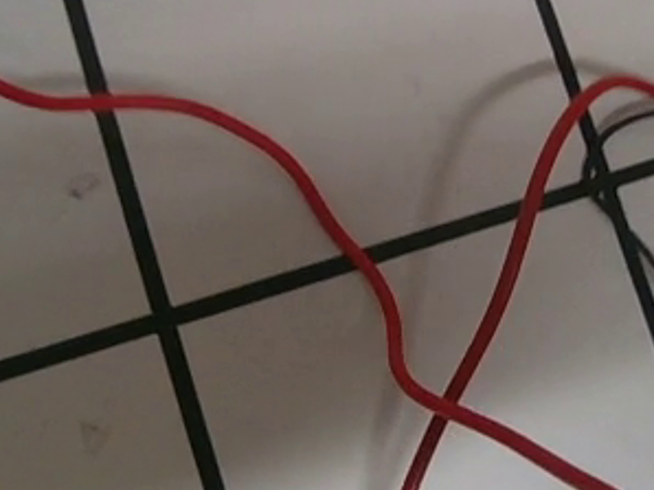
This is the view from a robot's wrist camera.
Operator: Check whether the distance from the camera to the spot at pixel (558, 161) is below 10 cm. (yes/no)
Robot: no
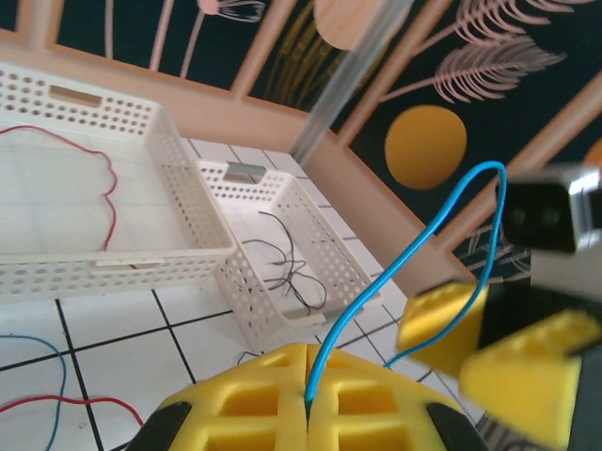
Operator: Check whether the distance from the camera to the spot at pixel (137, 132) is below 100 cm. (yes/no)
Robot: yes
